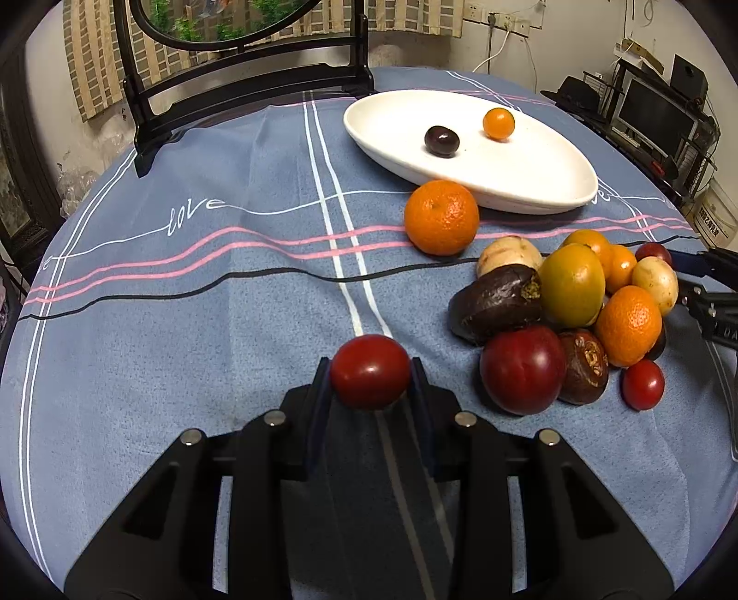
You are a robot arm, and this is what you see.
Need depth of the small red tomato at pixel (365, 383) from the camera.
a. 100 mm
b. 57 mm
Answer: a
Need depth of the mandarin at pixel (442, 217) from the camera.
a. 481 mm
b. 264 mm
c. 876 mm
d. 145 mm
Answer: d
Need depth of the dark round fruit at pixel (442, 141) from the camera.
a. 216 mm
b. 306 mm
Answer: a
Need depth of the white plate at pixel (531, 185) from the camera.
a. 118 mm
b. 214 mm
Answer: b
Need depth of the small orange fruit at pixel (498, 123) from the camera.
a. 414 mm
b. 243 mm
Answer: b
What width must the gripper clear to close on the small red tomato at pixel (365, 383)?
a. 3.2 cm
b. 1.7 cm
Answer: a
